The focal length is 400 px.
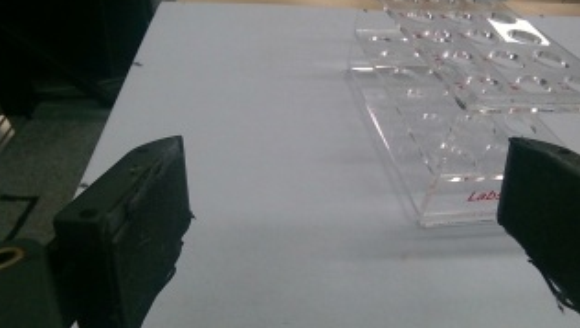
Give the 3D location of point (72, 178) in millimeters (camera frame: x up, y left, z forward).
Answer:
(-41, 611, 1137)

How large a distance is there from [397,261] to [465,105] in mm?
75

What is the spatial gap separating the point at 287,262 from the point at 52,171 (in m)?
1.19

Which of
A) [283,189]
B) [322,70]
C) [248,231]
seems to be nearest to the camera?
[248,231]

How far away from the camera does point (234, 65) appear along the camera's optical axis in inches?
11.89

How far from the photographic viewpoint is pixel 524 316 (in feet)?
0.54

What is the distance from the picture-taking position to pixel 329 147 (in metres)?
0.24

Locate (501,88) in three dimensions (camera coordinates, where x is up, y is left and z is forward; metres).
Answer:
(0.030, -0.086, 0.157)

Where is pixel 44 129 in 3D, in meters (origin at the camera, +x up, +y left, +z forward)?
(0.112, 0.778, 1.282)

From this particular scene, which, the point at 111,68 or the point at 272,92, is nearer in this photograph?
the point at 272,92

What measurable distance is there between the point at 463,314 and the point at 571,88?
0.343 ft

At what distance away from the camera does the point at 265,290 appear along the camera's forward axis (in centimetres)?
16.6

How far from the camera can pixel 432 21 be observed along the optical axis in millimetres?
216

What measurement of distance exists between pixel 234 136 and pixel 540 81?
6.29 inches

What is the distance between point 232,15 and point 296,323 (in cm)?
30.0

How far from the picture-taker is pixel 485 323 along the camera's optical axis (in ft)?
0.53

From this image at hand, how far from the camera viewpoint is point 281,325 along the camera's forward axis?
15.6 centimetres

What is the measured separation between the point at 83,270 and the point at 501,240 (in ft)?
0.61

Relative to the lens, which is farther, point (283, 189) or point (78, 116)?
point (78, 116)

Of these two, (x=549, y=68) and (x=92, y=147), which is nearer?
(x=549, y=68)

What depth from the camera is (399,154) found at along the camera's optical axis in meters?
0.23

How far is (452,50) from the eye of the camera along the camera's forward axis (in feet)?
0.62

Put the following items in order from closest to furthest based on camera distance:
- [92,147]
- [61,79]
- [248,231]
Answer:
[248,231] < [92,147] < [61,79]
